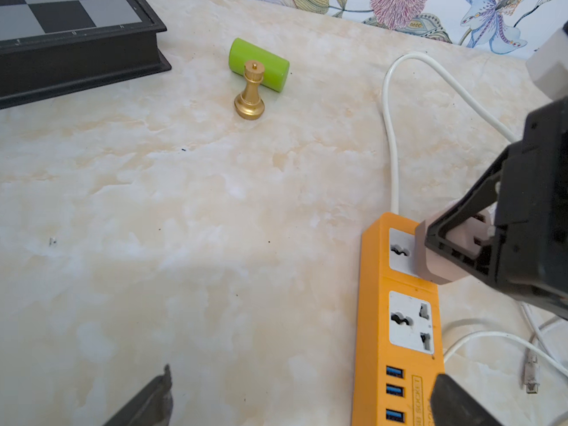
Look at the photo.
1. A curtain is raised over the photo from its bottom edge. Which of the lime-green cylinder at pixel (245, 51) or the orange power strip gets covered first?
the orange power strip
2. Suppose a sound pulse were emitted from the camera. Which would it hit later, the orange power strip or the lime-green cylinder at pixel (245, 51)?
the lime-green cylinder
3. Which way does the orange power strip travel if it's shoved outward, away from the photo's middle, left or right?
right
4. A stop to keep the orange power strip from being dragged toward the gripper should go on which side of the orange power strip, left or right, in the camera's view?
left
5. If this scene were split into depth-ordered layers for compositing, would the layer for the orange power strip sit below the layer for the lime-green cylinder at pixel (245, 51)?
no
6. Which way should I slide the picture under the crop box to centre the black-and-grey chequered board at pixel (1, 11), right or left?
right
